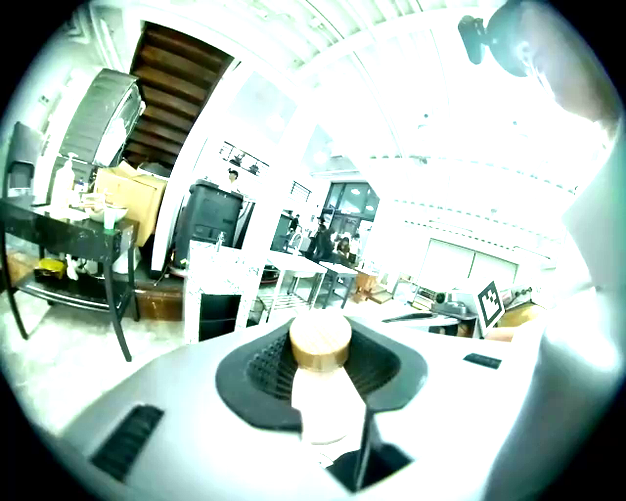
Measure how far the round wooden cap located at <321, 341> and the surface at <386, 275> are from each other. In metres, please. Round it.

roughly 6.0 metres

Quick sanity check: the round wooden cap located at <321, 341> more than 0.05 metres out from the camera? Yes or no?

yes

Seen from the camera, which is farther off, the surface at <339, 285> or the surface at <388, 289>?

the surface at <388, 289>

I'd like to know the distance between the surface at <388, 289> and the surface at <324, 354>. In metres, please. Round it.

roughly 6.1 metres

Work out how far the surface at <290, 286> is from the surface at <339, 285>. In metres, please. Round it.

roughly 1.5 metres

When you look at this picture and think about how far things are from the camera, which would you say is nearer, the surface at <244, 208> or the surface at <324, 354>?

the surface at <324, 354>

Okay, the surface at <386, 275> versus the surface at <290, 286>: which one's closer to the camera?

the surface at <290, 286>

